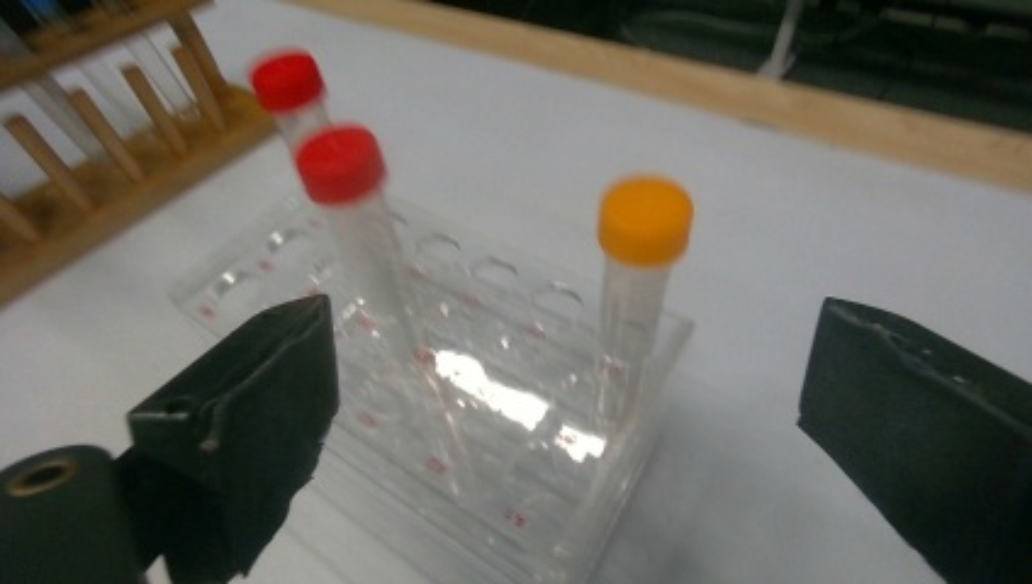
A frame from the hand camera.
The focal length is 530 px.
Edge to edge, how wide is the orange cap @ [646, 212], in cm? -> 1.9cm
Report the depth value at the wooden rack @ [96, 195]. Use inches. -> 12.2in
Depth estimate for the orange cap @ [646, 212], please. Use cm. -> 11.6cm
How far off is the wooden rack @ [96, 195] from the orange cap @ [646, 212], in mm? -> 339mm
